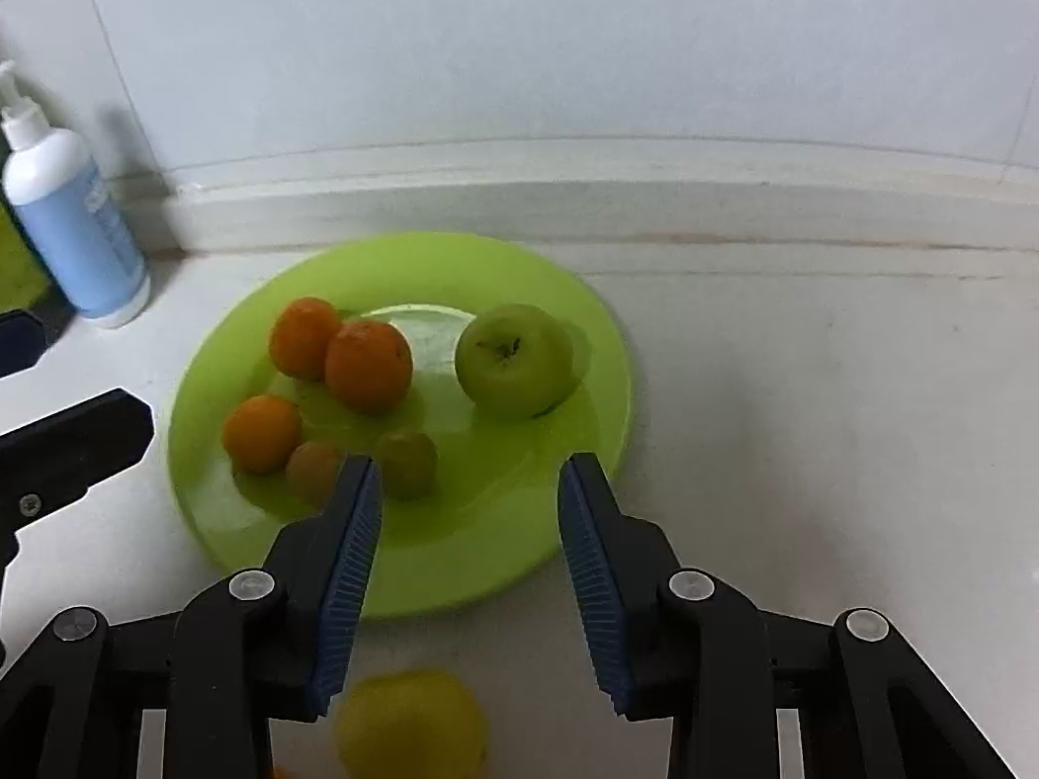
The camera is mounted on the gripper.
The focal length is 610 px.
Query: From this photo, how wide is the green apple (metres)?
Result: 0.05 metres
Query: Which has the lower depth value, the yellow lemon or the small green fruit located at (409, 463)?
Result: The yellow lemon
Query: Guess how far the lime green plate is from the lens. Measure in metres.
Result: 0.23 metres
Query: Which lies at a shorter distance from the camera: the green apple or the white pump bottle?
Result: The green apple
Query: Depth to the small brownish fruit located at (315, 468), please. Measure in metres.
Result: 0.24 metres
